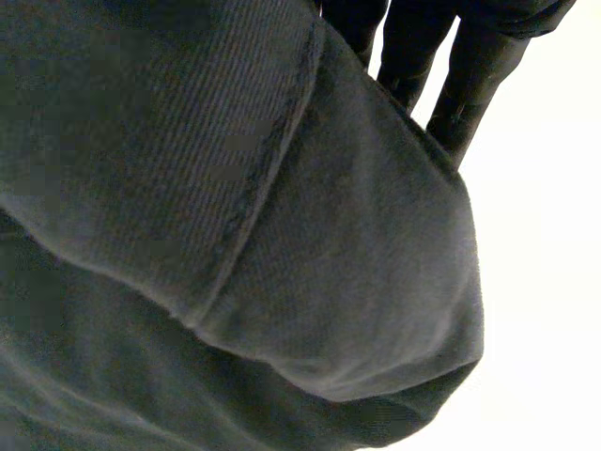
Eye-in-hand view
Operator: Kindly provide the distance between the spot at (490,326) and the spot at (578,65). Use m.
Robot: 0.584 metres
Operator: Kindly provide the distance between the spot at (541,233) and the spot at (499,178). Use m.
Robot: 0.115 metres
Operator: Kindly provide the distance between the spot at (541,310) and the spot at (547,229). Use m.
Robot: 0.141 metres
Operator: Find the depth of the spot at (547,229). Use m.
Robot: 0.623 metres
